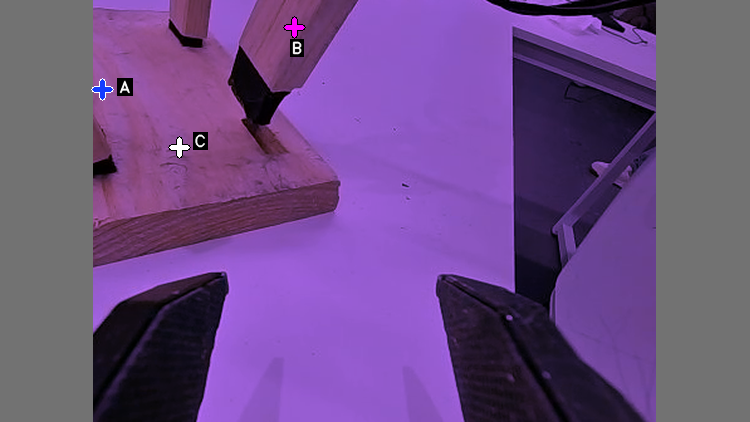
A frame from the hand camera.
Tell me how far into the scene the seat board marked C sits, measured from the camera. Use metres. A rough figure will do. 0.20
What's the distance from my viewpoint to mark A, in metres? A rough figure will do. 0.22
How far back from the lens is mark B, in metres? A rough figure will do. 0.17
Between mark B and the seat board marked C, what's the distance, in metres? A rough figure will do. 0.08
